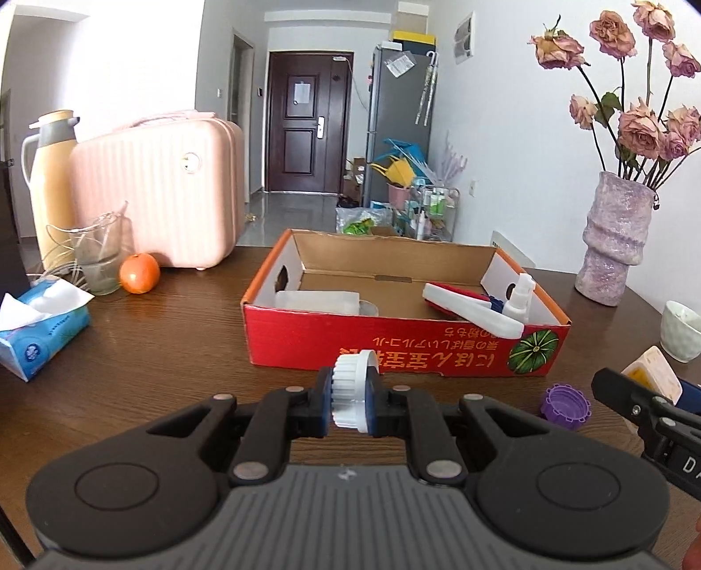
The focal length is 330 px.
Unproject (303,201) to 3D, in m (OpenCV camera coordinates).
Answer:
(-0.618, -1.102, 4.242)

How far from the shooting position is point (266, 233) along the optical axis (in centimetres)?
303.1

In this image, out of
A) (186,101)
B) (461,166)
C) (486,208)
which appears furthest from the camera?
(186,101)

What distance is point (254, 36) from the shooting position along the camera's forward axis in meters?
3.129

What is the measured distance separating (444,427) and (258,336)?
0.243m

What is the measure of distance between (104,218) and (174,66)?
8.266 ft

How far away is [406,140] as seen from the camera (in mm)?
2770

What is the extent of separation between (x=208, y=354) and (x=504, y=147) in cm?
153.8

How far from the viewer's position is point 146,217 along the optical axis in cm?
43.3

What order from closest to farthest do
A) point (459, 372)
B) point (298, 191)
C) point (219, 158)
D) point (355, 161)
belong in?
point (459, 372)
point (219, 158)
point (355, 161)
point (298, 191)

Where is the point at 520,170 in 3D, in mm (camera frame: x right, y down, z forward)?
(724, -492, 1215)

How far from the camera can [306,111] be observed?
4.153 metres

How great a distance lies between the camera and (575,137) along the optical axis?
2.682 ft

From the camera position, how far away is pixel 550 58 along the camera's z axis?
280mm

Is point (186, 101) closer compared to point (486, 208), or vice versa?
point (486, 208)

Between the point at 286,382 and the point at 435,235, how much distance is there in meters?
1.859

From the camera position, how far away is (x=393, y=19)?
3065 mm

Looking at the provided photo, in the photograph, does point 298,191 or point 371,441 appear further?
point 298,191

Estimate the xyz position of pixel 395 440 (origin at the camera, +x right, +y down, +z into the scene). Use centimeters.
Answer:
(3.7, 12.5, 24.4)

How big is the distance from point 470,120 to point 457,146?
0.836ft

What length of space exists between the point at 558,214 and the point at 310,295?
3.338 feet

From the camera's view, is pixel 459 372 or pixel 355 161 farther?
pixel 355 161

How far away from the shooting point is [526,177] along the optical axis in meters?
1.170
